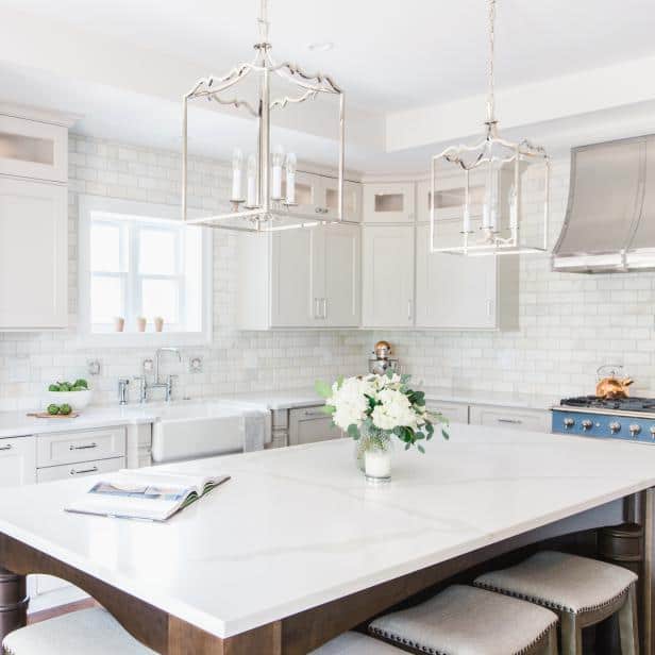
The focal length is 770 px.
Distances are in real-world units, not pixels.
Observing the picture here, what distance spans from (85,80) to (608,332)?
3858 mm

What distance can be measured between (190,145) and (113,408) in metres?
1.84

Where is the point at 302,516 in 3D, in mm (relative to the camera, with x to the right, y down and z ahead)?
(-72, 543, 2213)

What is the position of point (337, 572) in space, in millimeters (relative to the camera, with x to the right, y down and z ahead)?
(23, 552, 1734)

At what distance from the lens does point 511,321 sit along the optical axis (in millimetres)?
5980

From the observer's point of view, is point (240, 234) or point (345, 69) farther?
point (240, 234)

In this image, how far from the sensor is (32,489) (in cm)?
254

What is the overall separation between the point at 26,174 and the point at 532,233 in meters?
3.69

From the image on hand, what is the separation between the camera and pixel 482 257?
5.88 metres

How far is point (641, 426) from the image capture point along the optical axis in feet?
15.2

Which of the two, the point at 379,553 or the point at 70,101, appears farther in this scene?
the point at 70,101

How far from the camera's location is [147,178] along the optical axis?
5.24 m

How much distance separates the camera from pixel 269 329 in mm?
5711

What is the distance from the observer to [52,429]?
161 inches

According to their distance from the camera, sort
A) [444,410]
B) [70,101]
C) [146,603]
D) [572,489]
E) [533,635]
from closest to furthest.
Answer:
1. [146,603]
2. [533,635]
3. [572,489]
4. [70,101]
5. [444,410]

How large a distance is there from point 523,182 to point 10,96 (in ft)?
12.3

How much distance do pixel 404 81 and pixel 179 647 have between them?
3.91 metres

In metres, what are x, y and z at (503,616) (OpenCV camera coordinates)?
(0.51, 0.83, 2.22)

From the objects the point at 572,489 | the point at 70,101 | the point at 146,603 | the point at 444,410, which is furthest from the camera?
the point at 444,410

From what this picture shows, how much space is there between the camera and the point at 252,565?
177cm

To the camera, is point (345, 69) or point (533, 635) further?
point (345, 69)

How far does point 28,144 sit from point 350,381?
2718mm

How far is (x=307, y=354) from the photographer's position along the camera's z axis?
645 centimetres
